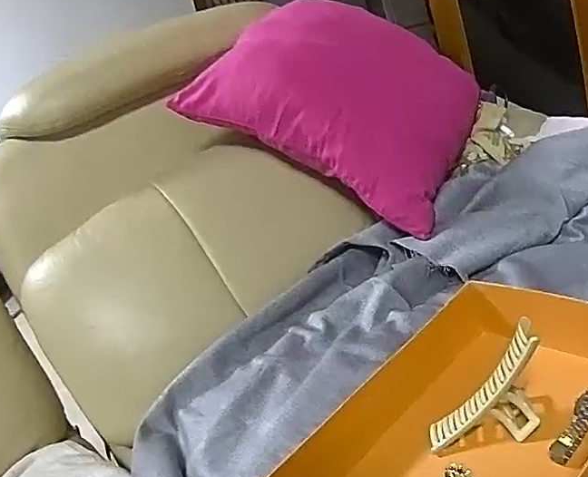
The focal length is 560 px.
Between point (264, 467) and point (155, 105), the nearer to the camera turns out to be point (264, 467).
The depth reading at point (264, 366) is 61.9 centimetres.
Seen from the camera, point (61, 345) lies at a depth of 68.0 centimetres.
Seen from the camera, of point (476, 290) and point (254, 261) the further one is point (254, 261).
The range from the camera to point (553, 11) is 95.7 centimetres.
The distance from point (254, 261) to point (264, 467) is 30.2 centimetres.
